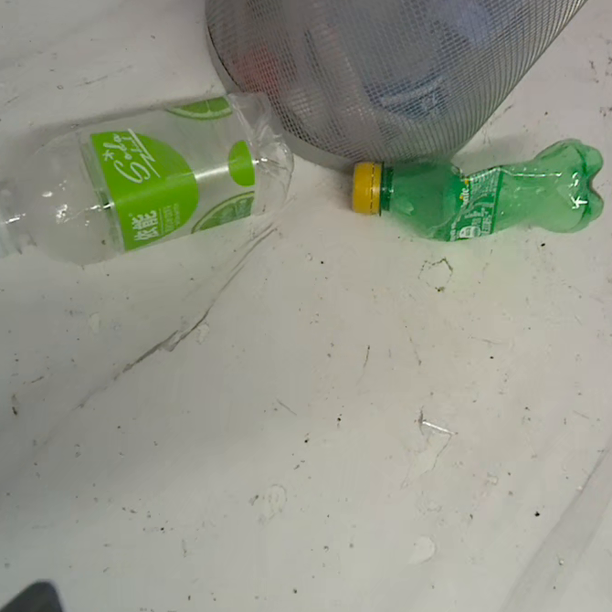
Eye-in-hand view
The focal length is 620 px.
Prompt: Judging by the image, how wide do you think the green label at pixel (x=146, y=174) is? (Unit: centimeters)
Response: It measures about 4.0 cm.

Prompt: The green bottle vs the green label at pixel (x=146, y=174), which is nearer the lens?
Response: The green label, I think.

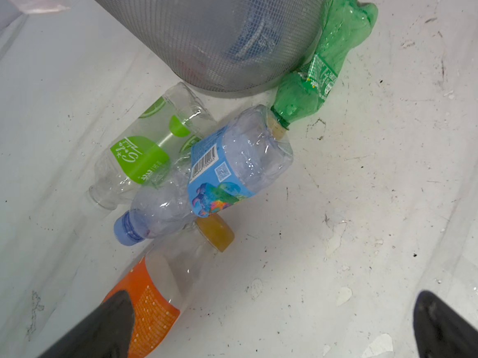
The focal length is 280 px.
Prompt: The green label at pixel (x=141, y=158) vs the blue label at pixel (x=215, y=189), which is nearer the lens?
Response: The blue label, I think.

